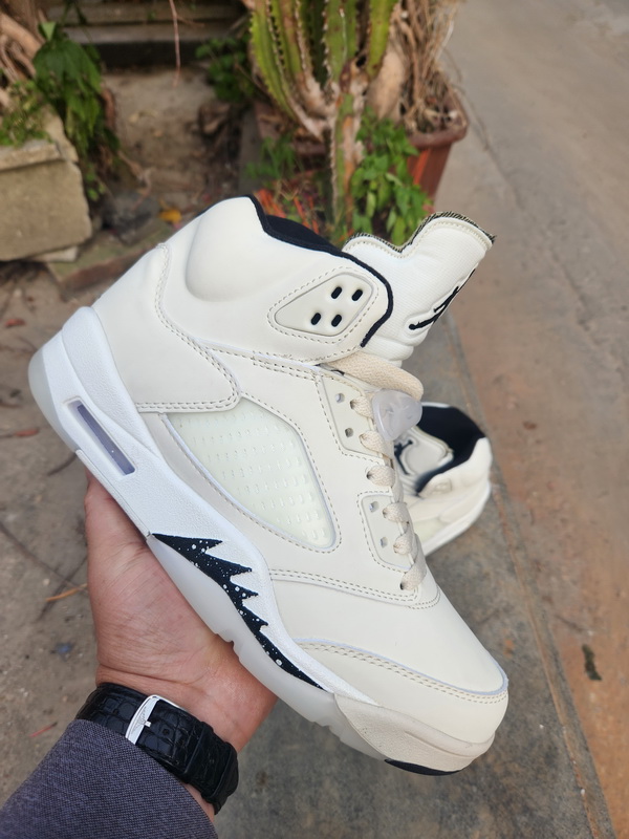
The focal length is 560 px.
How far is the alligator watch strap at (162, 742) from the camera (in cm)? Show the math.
Edges: (93, 690), (236, 788)
Physical size ≈ 7.4 cm
Size in pixels = √((236 − 93)² + (788 − 690)²) = 173 px
Distance = focal length × physical size / size in pixels = 560 × 7.4 / 173 = 24.0 cm
